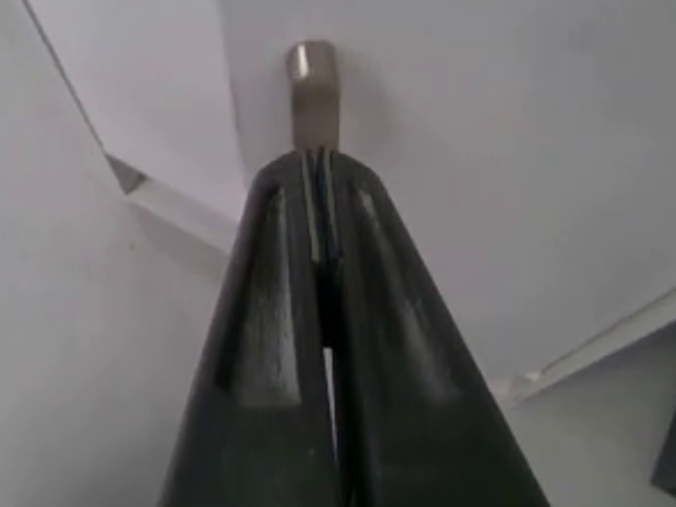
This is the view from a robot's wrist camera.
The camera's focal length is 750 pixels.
Find out if the surface at (28, 267) is farther than 2 meters from the camera
(Y/N)
Answer: N
From this vantage point, how far off is the surface at (1, 372)?
Answer: About 0.998 meters
the surface at (166, 375) further than 0.5 meters from cam
(Y/N)
Answer: Y
Under 2 meters from the camera, the surface at (67, 439)? (Y/N)
Answer: Y
i need the depth for the surface at (113, 365)
Answer: About 1.006 meters
How much distance separates the camera from the surface at (629, 377)?
Answer: About 1.030 meters
